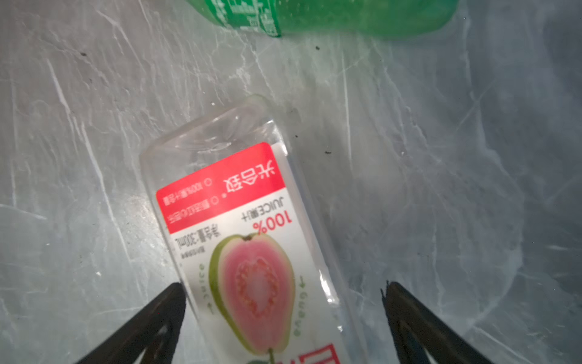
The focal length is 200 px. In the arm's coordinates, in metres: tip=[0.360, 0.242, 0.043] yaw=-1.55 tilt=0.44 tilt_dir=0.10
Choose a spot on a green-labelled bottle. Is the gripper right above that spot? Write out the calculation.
Green-labelled bottle: pixel (282, 15)
Where the gripper would land: (282, 293)
Gap right in the image ≈ 0.000 m
Gap up in the image ≈ 0.115 m
Image right, in the arm's axes = (cos(yaw), sin(yaw)) = (cos(-1.55), sin(-1.55)) = (0.021, -1.000)
Image up, in the arm's axes = (-sin(yaw), cos(yaw)) = (1.000, 0.021)
Move = gap right × image right + gap up × image up = 0.000 × (0.021, -1.000) + 0.115 × (1.000, 0.021) = (0.115, 0.002) m
New position = tip + move = (0.360, 0.242) + (0.115, 0.002) = (0.475, 0.244) m
Distance to move = √(0.115² + 0.002²) = 0.115 m
Lined up (within 0.02 m)? 0.115 ≥ 0.02, so no
